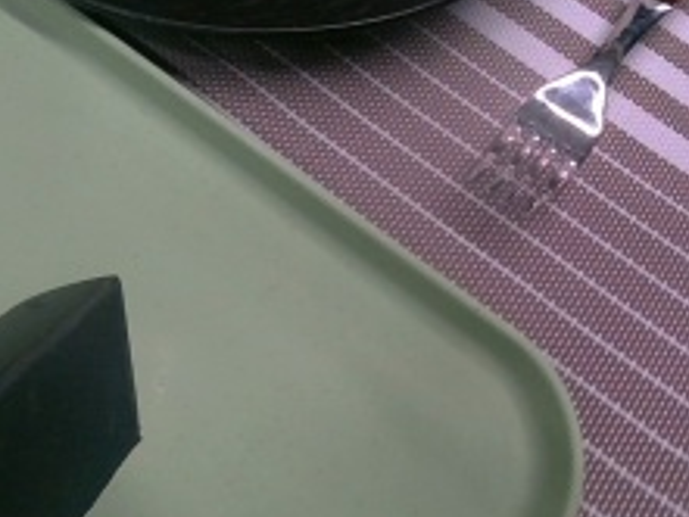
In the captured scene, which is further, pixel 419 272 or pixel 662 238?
pixel 662 238

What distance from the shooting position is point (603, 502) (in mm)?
158

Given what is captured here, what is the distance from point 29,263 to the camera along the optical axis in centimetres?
17.2

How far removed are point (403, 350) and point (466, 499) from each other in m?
0.038

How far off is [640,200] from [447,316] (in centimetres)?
7.2

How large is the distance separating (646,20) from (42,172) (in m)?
0.186

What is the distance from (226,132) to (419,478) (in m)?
0.097

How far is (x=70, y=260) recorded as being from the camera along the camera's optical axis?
0.566ft

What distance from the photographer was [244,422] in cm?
15.9

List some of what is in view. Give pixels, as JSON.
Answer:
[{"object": "tray", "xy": [132, 272]}]

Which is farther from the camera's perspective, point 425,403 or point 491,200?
point 491,200

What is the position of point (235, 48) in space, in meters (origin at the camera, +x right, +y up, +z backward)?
(-0.031, 0.061, -0.200)

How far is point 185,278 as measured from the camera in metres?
0.172

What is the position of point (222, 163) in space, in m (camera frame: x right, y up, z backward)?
(-0.031, 0.025, -0.181)

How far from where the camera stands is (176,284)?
0.171m

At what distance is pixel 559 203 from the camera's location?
0.188m

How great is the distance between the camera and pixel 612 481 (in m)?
0.160

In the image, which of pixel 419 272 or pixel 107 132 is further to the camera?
pixel 107 132
